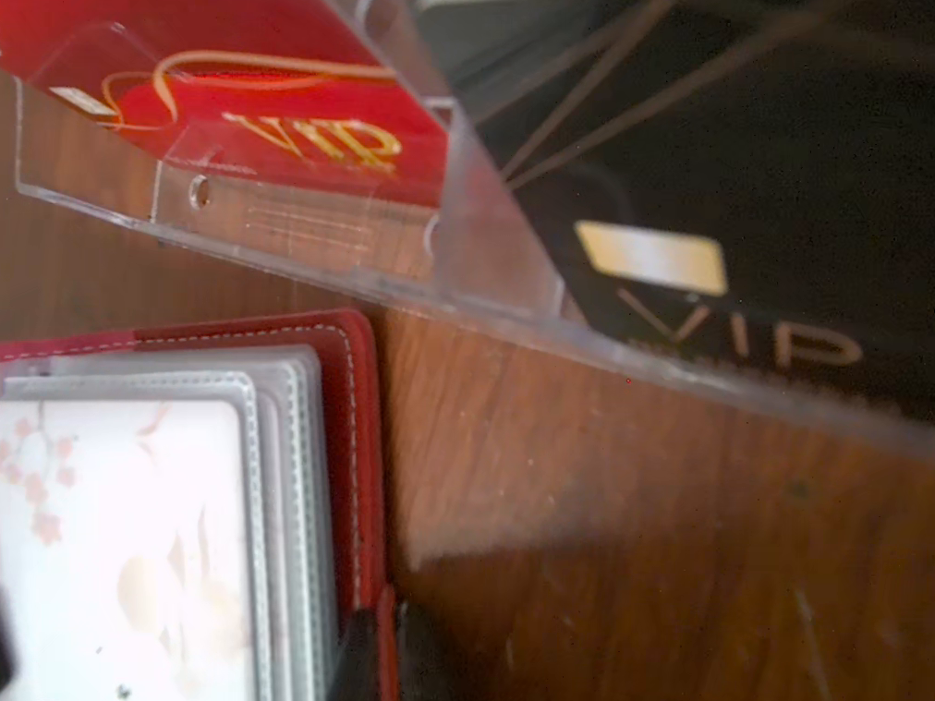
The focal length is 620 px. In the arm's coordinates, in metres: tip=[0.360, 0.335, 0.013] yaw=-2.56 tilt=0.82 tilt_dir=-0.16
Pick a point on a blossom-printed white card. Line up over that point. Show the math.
Blossom-printed white card: at (106, 482)
Going straight down, the gripper lands at: (405, 627)
Offset right in the image ≈ -0.040 m
Offset up in the image ≈ 0.021 m
Image right, in the arm's axes = (cos(yaw), sin(yaw)) = (cos(-2.56), sin(-2.56)) = (-0.836, -0.549)
Image up, in the arm's axes = (-sin(yaw), cos(yaw)) = (0.549, -0.836)
Move = offset right · image right + offset up · image up = -0.040 · (-0.836, -0.549) + 0.021 · (0.549, -0.836) = (0.045, 0.004) m
New position = tip + move = (0.360, 0.335) + (0.045, 0.004) = (0.405, 0.339) m
Distance to move = √(0.045² + 0.004²) = 0.045 m
Lined up to begin with (within 0.02 m)? 0.045 ≥ 0.02, so no
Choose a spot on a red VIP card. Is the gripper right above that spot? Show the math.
Red VIP card: at (168, 25)
Going straight down, the gripper lands at: (405, 627)
Offset right in the image ≈ -0.002 m
Offset up in the image ≈ 0.077 m
Image right, in the arm's axes = (cos(yaw), sin(yaw)) = (cos(-2.56), sin(-2.56)) = (-0.836, -0.549)
Image up, in the arm's axes = (-sin(yaw), cos(yaw)) = (0.549, -0.836)
Move = offset right · image right + offset up · image up = -0.002 · (-0.836, -0.549) + 0.077 · (0.549, -0.836) = (0.044, -0.063) m
New position = tip + move = (0.360, 0.335) + (0.044, -0.063) = (0.404, 0.272) m
Distance to move = √(0.044² + (-0.063)²) = 0.077 m
Lined up (within 0.02 m)? 0.077 ≥ 0.02, so no
